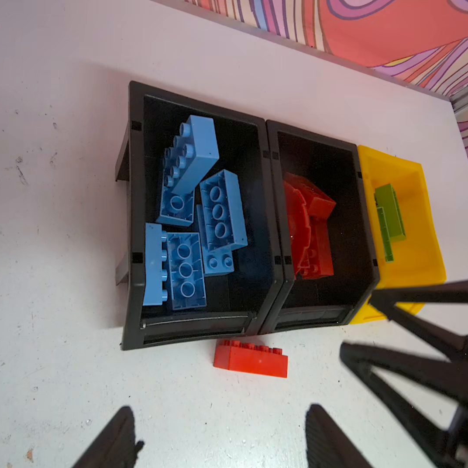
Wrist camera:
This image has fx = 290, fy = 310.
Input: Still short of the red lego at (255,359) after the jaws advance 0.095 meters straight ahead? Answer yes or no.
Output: yes
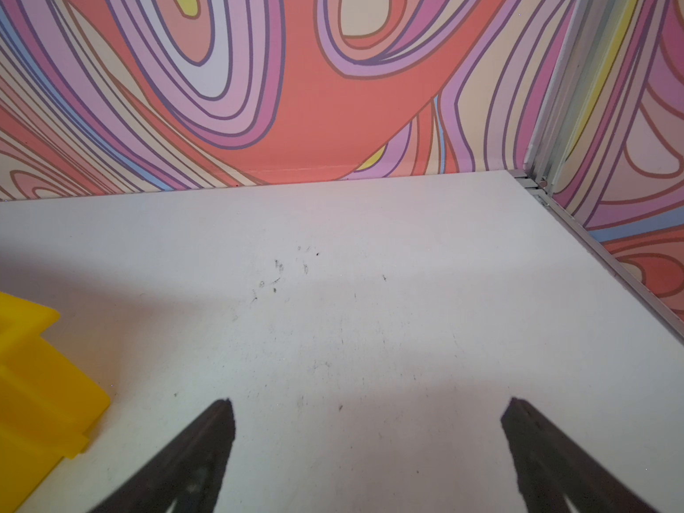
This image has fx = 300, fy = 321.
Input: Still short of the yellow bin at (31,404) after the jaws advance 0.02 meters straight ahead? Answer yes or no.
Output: yes
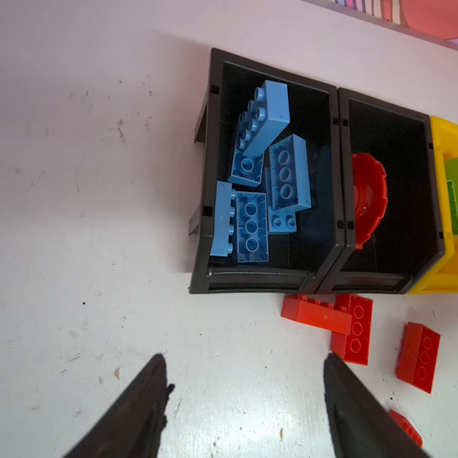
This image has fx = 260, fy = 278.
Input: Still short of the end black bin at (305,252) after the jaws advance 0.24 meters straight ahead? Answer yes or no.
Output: no
